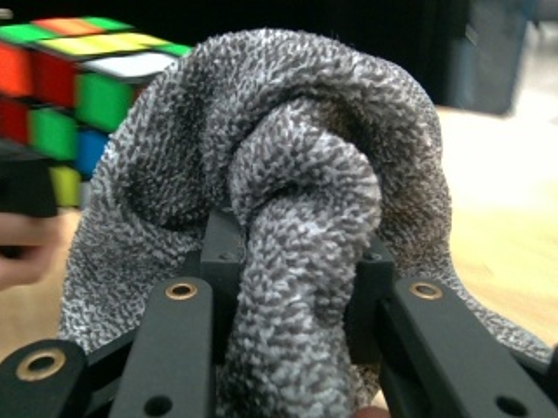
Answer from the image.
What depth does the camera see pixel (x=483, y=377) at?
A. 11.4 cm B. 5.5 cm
B.

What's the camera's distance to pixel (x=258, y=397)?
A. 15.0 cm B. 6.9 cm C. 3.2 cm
B.

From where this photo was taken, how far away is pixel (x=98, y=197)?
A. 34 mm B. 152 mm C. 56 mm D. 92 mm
D.

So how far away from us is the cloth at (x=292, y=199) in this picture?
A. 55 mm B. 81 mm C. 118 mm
B.

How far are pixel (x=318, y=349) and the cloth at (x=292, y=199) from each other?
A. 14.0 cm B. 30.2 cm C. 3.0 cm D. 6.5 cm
C.

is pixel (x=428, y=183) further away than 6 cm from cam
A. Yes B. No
A.

